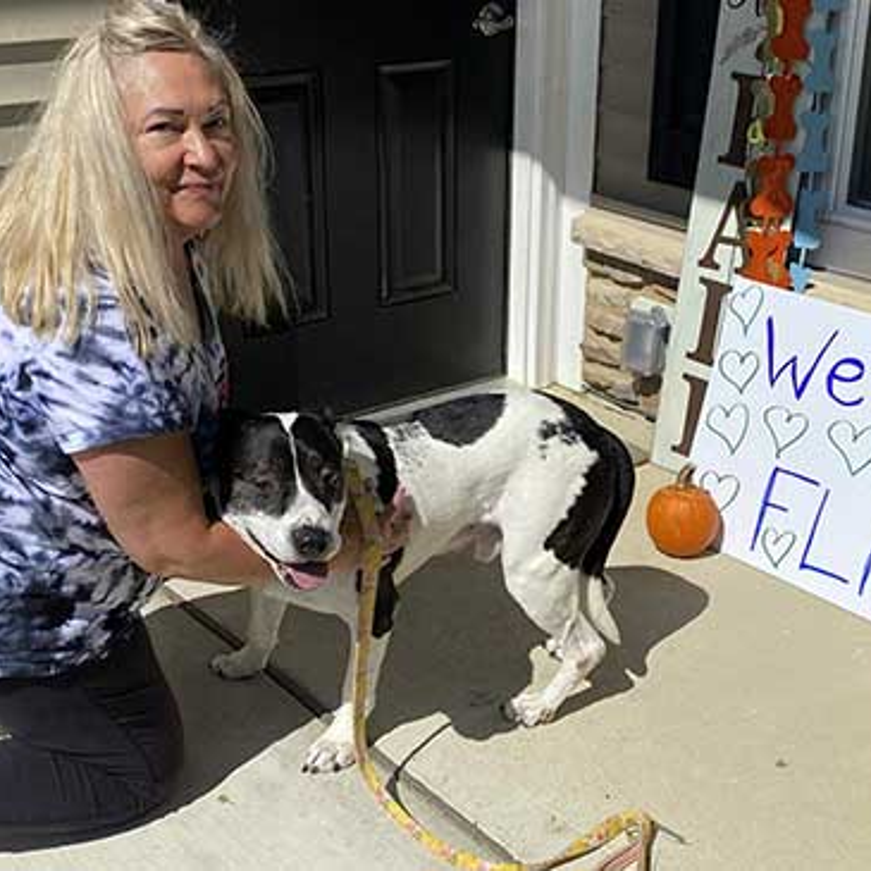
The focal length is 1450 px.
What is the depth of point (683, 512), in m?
3.779
